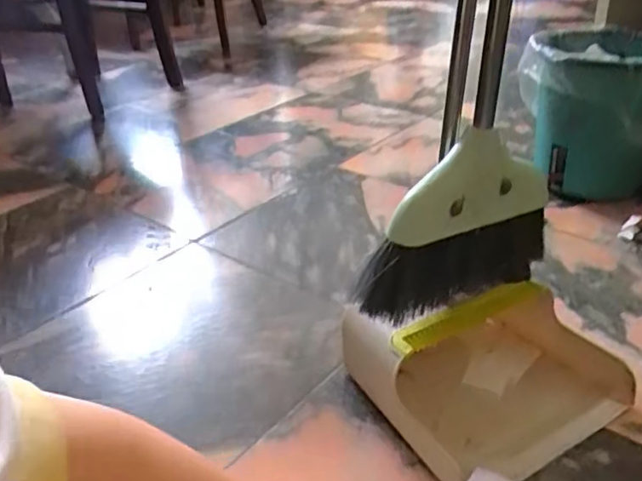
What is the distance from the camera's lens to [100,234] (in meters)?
1.275

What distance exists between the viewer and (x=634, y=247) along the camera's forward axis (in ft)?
3.804

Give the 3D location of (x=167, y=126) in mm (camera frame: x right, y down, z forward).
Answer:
(-522, -388, 2017)

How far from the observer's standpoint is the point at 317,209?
138.0 centimetres

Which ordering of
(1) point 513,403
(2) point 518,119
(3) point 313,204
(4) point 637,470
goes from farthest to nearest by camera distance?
(2) point 518,119, (3) point 313,204, (1) point 513,403, (4) point 637,470

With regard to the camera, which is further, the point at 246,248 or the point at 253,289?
the point at 246,248

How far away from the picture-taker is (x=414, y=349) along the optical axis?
69.1cm

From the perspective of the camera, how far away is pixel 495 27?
599 mm

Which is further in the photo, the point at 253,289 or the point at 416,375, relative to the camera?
the point at 253,289

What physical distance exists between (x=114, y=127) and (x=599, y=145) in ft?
5.205

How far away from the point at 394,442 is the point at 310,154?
110.7 cm

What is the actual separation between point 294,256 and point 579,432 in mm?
607

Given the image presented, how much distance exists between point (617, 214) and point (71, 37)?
57.27 inches

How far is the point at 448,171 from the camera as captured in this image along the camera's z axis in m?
0.650

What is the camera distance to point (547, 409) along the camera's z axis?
2.415ft

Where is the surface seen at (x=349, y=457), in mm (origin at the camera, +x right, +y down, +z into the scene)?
(33, 249, 688)

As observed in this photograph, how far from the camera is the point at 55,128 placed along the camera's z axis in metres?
2.303

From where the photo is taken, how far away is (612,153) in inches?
49.09

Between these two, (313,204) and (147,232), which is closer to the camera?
(147,232)

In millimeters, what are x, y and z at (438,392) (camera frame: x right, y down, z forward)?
(151, 196, 770)

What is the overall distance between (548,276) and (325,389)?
0.515m

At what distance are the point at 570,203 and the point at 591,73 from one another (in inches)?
11.39

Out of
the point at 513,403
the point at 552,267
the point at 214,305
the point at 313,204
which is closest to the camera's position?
the point at 513,403
